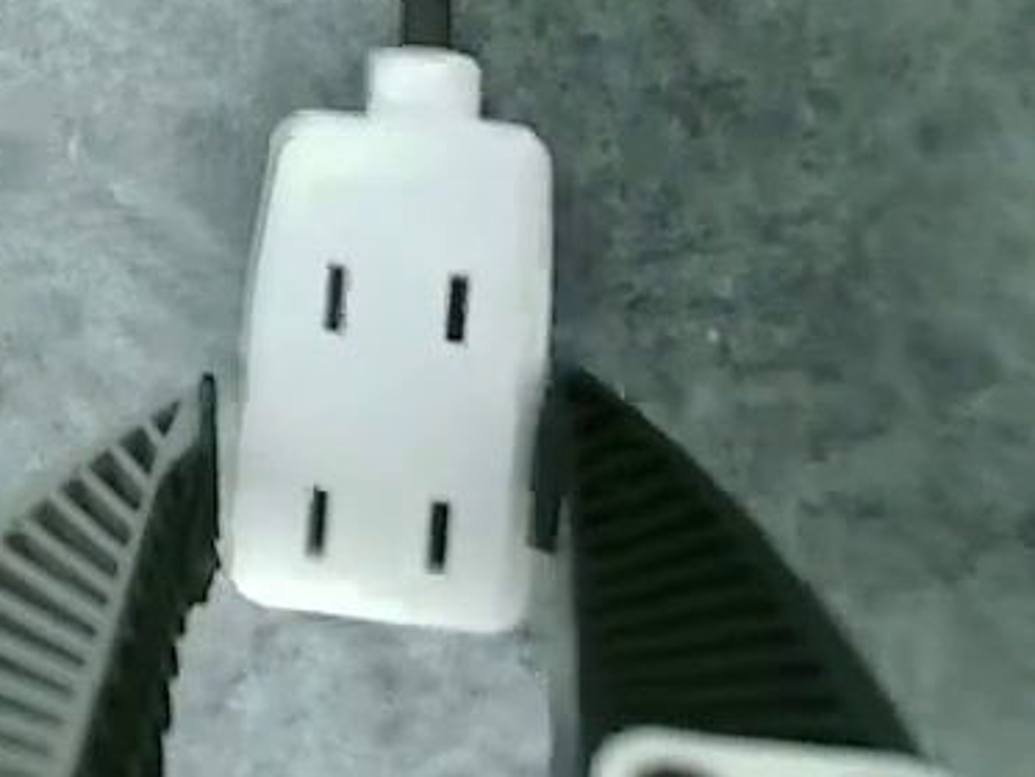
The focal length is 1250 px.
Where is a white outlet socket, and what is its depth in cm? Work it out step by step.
Location: (392, 381)
Edges: (365, 620), (424, 48)
Span in pixels = √((424 − 365)² + (620 − 48)²) = 575 px
True span ≈ 5.6 cm
Distance = focal length × true span / span in pixels = 1250 × 5.6 / 575 = 12.2 cm
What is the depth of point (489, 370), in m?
0.12
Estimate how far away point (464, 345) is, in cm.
12.0
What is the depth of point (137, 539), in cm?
9.9
